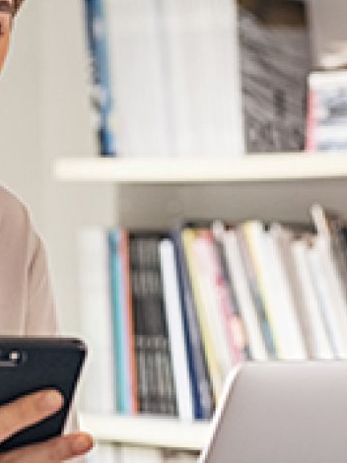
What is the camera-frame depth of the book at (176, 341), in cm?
335.5
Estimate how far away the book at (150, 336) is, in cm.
340.3
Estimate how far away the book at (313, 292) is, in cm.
323.1
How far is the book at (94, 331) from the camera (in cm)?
346.5
